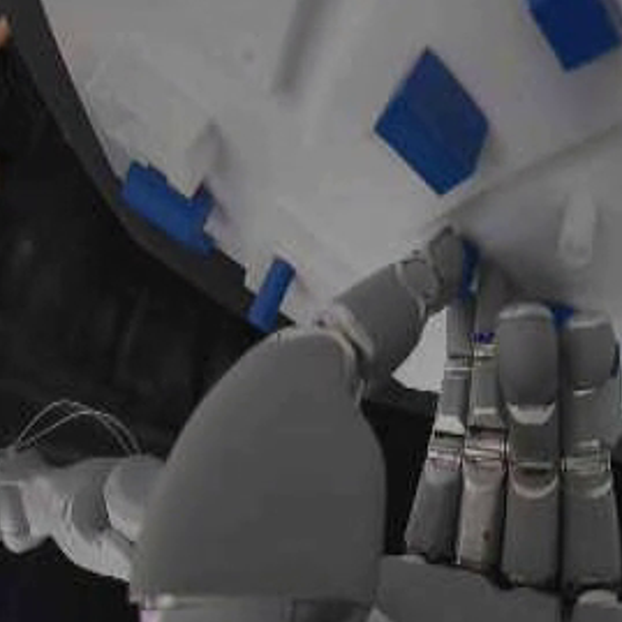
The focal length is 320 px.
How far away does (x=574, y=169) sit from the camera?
0.06 meters

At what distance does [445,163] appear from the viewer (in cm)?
6.2

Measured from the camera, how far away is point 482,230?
10.4 centimetres

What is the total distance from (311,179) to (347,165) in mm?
31

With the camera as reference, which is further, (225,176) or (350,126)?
(225,176)

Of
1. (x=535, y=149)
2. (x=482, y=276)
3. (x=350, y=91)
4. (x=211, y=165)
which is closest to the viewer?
(x=535, y=149)

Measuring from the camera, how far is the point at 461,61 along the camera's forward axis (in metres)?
0.06

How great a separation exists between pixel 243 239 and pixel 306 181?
0.12m

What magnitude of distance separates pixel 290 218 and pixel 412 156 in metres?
0.12

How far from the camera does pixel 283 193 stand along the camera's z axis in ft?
0.54

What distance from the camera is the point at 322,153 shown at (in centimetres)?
11.7

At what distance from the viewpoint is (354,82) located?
80 mm

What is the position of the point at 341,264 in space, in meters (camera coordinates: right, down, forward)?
(0.017, -0.022, 0.185)

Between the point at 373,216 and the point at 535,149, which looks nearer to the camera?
the point at 535,149

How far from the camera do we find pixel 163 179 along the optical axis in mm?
205

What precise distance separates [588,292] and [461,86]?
0.08 m

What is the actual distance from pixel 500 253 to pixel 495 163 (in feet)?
0.15

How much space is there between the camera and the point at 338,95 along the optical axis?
0.287ft

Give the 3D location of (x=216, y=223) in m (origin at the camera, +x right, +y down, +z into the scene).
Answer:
(-0.080, -0.059, 0.263)

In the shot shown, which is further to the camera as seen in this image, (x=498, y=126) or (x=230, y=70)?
(x=230, y=70)

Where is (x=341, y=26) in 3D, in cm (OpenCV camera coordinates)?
(0.4, -6.3, 7.7)

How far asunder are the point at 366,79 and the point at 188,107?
101mm

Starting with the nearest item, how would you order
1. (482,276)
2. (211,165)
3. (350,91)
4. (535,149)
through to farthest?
(535,149) → (350,91) → (482,276) → (211,165)
